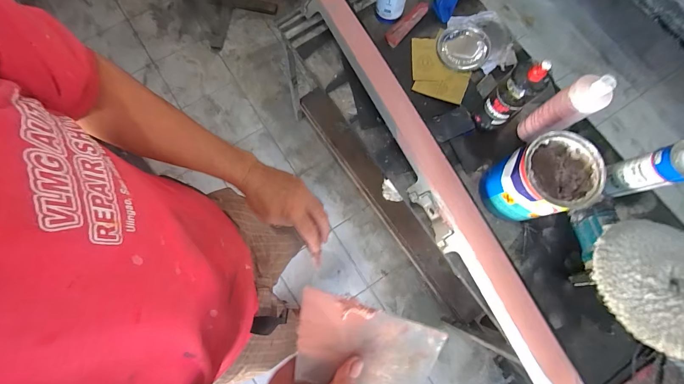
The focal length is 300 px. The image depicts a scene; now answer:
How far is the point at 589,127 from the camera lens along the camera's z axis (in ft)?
2.951

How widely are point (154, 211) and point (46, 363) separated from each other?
0.424 ft

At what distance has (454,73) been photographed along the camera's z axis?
2.977 ft

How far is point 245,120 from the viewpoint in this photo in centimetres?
151.8

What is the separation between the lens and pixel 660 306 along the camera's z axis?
22.45 inches

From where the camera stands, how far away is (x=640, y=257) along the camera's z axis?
61.6cm

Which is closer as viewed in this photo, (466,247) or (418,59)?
(466,247)

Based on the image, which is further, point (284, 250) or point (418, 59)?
point (418, 59)

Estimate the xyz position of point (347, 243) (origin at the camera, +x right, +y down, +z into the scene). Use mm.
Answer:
(26, 236, 1406)

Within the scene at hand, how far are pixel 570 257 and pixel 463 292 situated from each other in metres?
0.537

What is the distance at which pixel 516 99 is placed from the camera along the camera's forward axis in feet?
2.268

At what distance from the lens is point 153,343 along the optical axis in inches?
9.69

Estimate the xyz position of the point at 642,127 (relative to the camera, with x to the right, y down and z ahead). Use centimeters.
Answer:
(171.4, -36.9, 173.4)

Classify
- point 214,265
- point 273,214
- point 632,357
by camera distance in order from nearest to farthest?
point 214,265 < point 273,214 < point 632,357

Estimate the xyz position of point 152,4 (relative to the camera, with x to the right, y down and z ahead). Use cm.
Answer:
(-107.2, -106.3, 172.1)

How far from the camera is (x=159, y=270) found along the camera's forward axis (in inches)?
10.38

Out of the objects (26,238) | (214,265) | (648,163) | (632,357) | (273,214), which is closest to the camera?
(26,238)

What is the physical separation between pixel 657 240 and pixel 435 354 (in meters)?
0.671

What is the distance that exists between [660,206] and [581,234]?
1.079 ft

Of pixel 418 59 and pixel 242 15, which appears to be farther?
pixel 242 15

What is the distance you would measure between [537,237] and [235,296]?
806mm

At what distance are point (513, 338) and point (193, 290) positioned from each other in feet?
2.448

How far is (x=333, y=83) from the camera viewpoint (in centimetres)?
88.5
